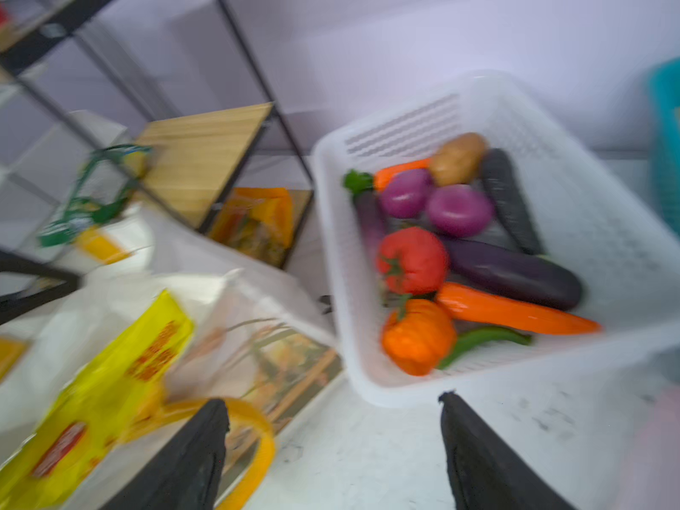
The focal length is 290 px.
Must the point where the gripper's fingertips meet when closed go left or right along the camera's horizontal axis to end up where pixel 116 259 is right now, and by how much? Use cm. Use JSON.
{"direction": "left", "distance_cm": 19.9}

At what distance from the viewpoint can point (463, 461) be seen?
83 millimetres

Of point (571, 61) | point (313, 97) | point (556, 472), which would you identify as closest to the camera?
point (556, 472)

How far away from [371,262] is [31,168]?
0.615m

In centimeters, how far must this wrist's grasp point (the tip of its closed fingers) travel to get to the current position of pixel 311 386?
23.4

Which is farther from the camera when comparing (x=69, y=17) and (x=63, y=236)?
(x=63, y=236)

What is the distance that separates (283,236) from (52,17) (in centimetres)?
31.2

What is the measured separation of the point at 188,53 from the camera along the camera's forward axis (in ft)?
1.738

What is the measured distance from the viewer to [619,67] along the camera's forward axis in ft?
1.080

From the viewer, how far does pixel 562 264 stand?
31.0cm

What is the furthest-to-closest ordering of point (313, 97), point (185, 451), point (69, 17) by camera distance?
point (313, 97), point (69, 17), point (185, 451)

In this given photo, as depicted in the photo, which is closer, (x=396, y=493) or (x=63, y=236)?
(x=396, y=493)

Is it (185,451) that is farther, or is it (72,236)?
(72,236)

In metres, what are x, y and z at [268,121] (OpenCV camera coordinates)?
(-0.095, -0.164, 0.367)

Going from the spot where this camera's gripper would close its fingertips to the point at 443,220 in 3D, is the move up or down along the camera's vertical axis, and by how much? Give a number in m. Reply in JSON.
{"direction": "up", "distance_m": 0.086}

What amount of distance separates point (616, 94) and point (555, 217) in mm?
181

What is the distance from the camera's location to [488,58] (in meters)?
0.365

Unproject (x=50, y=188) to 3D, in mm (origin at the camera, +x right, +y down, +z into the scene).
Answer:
(-534, -114, 502)

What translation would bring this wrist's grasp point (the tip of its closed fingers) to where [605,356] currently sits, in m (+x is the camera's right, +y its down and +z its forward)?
(0.183, 0.016, 0.105)

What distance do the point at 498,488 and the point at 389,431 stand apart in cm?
27.3

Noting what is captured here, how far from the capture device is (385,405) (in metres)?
0.229

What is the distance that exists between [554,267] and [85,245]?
1.444 feet

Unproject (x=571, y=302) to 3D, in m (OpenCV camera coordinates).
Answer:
(0.215, 0.041, 0.276)

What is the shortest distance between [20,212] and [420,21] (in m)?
0.702

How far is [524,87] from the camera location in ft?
1.240

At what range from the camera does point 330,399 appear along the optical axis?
1.119 ft

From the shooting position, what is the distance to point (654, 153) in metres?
0.311
